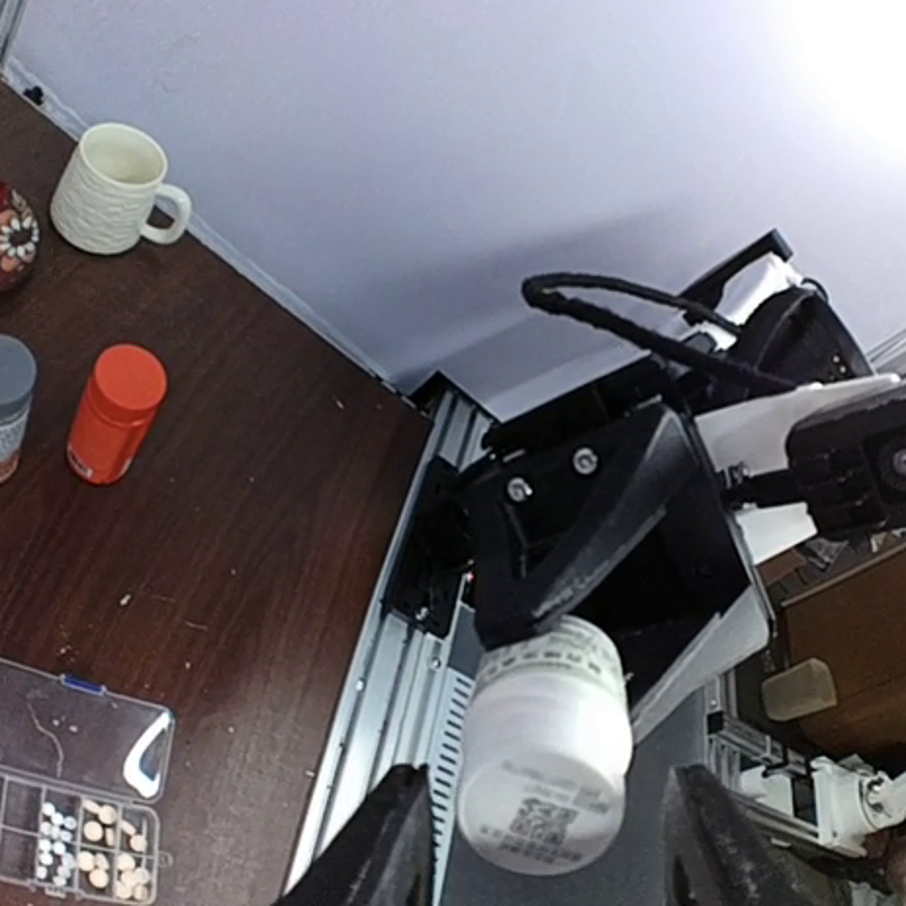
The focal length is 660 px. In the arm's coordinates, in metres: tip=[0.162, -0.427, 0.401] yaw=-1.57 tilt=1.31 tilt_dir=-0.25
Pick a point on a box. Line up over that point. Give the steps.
Box: pixel (63, 748)
Going straight down, the gripper lands at: (551, 797)
Gap right in the picture ~ -0.059 m
Gap up in the picture ~ 0.056 m
Picture right, in the arm's axes = (cos(yaw), sin(yaw)) = (cos(-1.57), sin(-1.57)) = (0.001, -1.000)
Picture up, in the arm's axes = (-sin(yaw), cos(yaw)) = (1.000, 0.001)
Move = gap right * picture right + gap up * picture up = -0.059 * (0.001, -1.000) + 0.056 * (1.000, 0.001) = (0.056, 0.059) m
New position = tip + move = (0.162, -0.427) + (0.056, 0.059) = (0.218, -0.368) m
Length of the move = sqrt(0.056**2 + 0.059**2) = 0.081 m
Lined up before moving (within 0.02 m)? 0.081 >= 0.02, so no
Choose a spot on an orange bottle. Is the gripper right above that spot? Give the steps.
Orange bottle: pixel (124, 396)
Going straight down, the gripper lands at: (551, 797)
Gap right in the picture ~ -0.117 m
Gap up in the picture ~ 0.249 m
Picture right, in the arm's axes = (cos(yaw), sin(yaw)) = (cos(-1.57), sin(-1.57)) = (0.001, -1.000)
Picture up, in the arm's axes = (-sin(yaw), cos(yaw)) = (1.000, 0.001)
Move = gap right * picture right + gap up * picture up = -0.117 * (0.001, -1.000) + 0.249 * (1.000, 0.001) = (0.249, 0.117) m
New position = tip + move = (0.162, -0.427) + (0.249, 0.117) = (0.411, -0.310) m
Length of the move = sqrt(0.249**2 + 0.117**2) = 0.275 m
Lined up (within 0.02 m)? 0.275 >= 0.02, so no
